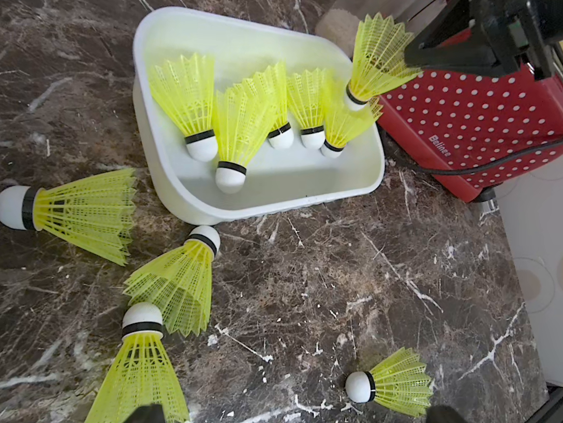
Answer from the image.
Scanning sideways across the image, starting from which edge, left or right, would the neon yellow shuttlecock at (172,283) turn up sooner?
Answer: left
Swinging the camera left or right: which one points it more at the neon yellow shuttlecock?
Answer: left
